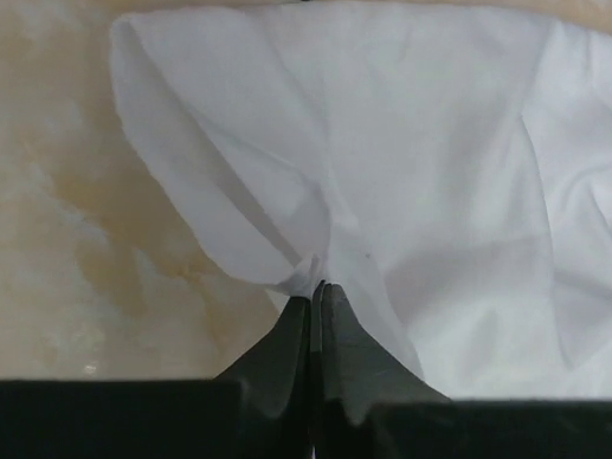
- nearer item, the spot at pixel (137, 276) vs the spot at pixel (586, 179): the spot at pixel (137, 276)
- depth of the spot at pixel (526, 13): 7.6 inches
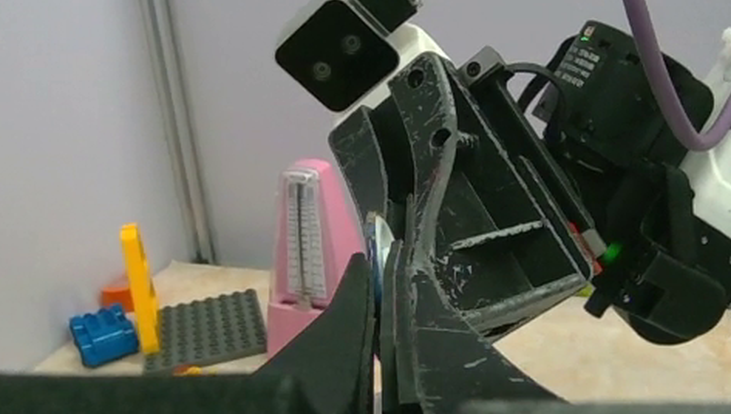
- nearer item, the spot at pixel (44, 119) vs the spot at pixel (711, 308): the spot at pixel (711, 308)
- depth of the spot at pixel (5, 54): 26.7 inches
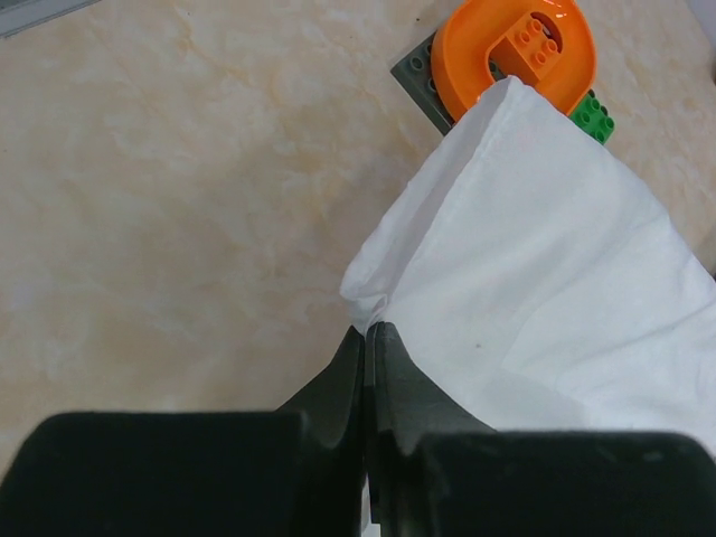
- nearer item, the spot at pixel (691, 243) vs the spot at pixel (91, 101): the spot at pixel (91, 101)
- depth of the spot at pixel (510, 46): 11.5 inches
